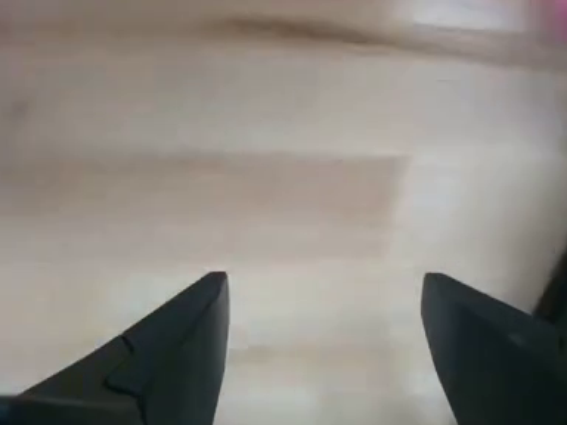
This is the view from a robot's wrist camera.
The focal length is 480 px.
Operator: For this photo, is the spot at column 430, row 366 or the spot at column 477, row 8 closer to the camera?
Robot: the spot at column 477, row 8
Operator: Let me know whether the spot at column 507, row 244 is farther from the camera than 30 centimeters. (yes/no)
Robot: no
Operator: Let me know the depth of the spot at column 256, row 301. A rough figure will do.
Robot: about 20 centimeters
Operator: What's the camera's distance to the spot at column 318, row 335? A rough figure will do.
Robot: about 21 centimeters
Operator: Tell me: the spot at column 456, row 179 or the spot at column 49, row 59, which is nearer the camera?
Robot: the spot at column 49, row 59
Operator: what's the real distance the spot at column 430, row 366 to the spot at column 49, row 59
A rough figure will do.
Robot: about 21 centimeters
